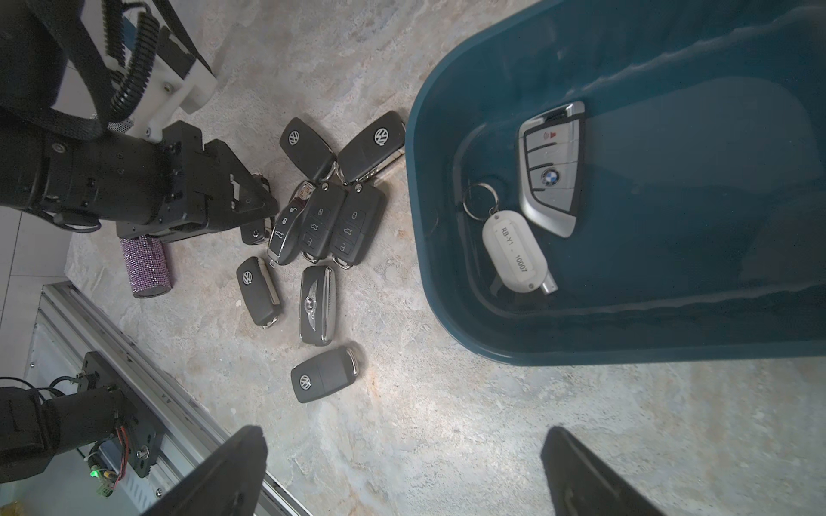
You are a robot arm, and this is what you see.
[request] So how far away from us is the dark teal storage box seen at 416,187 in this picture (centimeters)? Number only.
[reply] 16.9
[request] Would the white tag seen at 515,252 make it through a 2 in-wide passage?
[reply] Yes.
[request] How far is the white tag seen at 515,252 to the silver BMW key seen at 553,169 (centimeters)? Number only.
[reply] 5.5
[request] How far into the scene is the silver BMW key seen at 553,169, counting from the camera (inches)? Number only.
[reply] 7.3
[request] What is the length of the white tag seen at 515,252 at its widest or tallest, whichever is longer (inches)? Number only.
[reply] 2.2
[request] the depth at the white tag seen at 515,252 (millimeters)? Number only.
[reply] 194
